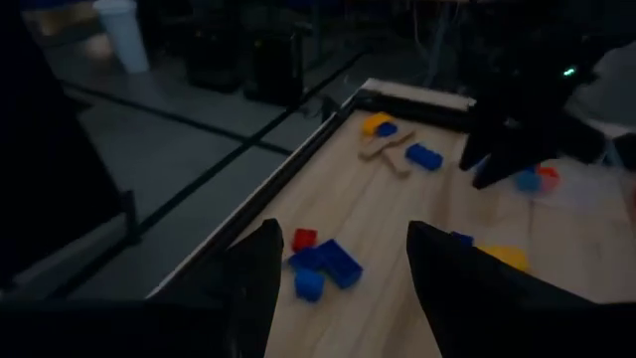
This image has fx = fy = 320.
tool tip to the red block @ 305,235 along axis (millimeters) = 311
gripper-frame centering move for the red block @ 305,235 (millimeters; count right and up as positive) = [-32, -173]
